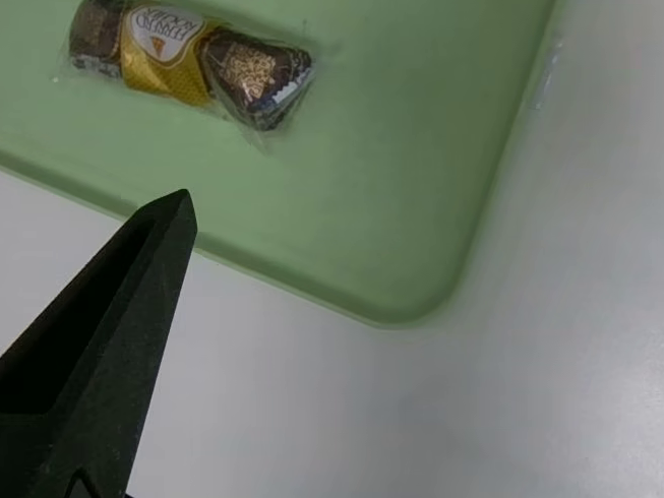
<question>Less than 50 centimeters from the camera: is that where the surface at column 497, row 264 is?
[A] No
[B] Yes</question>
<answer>[B] Yes</answer>
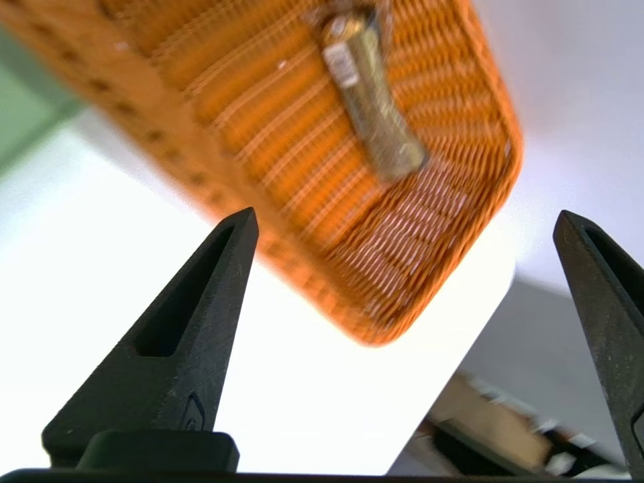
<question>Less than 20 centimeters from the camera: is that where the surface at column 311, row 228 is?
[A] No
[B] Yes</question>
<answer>[A] No</answer>
